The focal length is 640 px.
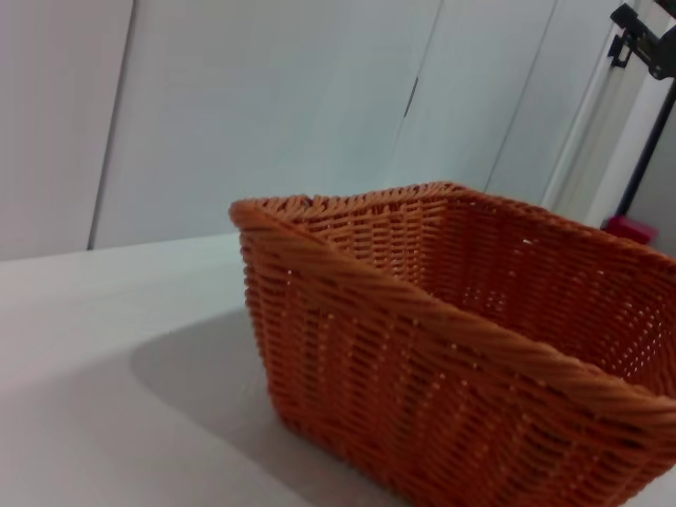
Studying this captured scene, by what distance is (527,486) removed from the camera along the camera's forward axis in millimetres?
226

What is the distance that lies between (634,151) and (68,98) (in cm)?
285.9

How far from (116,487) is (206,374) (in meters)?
0.096

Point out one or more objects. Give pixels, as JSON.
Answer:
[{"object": "black stand", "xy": [646, 44]}]

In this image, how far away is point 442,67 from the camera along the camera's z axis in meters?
0.756

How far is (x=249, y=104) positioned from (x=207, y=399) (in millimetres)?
263

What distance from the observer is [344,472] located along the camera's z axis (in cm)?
29.1

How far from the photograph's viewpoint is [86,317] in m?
0.351

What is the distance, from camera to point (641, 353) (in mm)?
412

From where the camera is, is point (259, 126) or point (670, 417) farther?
point (259, 126)

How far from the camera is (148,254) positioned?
455mm

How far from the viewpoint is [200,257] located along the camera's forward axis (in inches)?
18.95

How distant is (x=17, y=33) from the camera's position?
1.079 ft

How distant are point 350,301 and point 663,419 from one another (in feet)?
0.352

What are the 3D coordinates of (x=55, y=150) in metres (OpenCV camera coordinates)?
(-0.159, -0.061, 0.375)

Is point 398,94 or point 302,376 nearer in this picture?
point 302,376

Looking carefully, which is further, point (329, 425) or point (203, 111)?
point (203, 111)

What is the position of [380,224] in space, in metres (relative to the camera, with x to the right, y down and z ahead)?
(0.032, -0.020, 0.411)
